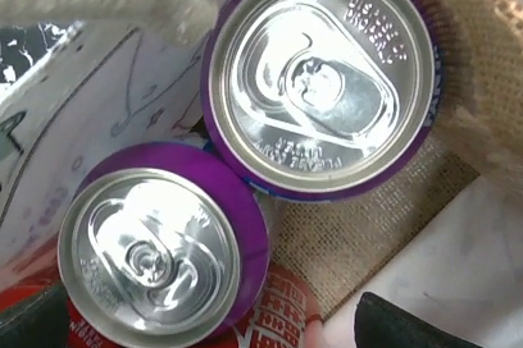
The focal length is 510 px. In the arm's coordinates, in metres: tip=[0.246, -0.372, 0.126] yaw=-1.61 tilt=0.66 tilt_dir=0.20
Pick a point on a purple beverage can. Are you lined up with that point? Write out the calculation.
Purple beverage can: at (166, 233)
Spot straight below the gripper: (208, 301)
Gap right in the image ≈ -0.011 m
Gap up in the image ≈ 0.022 m
Image right, in the arm's axes = (cos(yaw), sin(yaw)) = (cos(-1.61), sin(-1.61)) = (-0.039, -0.999)
Image up, in the arm's axes = (-sin(yaw), cos(yaw)) = (0.999, -0.039)
Move = gap right * image right + gap up * image up = -0.011 * (-0.039, -0.999) + 0.022 * (0.999, -0.039) = (0.022, 0.010) m
Target = tip + move = (0.246, -0.372) + (0.022, 0.010) = (0.268, -0.362) m
Length of the move = sqrt(0.022^2 + 0.010^2) = 0.024 m
Lined up (within 0.02 m)? 0.024 >= 0.02, so no
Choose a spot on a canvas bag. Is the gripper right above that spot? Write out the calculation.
Canvas bag: at (112, 79)
Spot straight below the gripper: (208, 301)
Gap right in the image ≈ -0.023 m
Gap up in the image ≈ 0.062 m
Image right, in the arm's axes = (cos(yaw), sin(yaw)) = (cos(-1.61), sin(-1.61)) = (-0.039, -0.999)
Image up, in the arm's axes = (-sin(yaw), cos(yaw)) = (0.999, -0.039)
Move = gap right * image right + gap up * image up = -0.023 * (-0.039, -0.999) + 0.062 * (0.999, -0.039) = (0.063, 0.021) m
Target = tip + move = (0.246, -0.372) + (0.063, 0.021) = (0.309, -0.351) m
Length of the move = sqrt(0.063^2 + 0.021^2) = 0.066 m
Lined up (within 0.02 m)? 0.066 >= 0.02, so no
